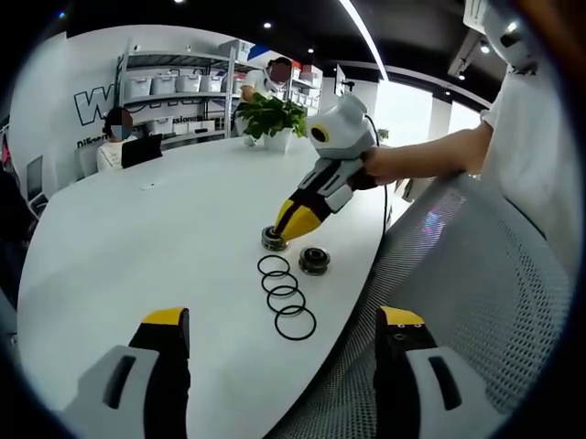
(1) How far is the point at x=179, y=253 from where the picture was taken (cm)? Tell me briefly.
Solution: The camera is separated from the point at x=179, y=253 by 25.3cm.
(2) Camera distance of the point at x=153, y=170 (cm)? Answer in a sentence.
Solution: The point at x=153, y=170 has a depth from the camera of 58.9cm.
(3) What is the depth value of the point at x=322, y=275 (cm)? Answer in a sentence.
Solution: The camera's distance to the point at x=322, y=275 comes out to 24.9cm.
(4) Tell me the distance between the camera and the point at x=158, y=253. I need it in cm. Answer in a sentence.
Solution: In this image, the depth of the point at x=158, y=253 is roughly 24.4cm.
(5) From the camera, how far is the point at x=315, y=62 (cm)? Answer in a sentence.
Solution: In camera coordinates, the point at x=315, y=62 has a depth of 389.5cm.
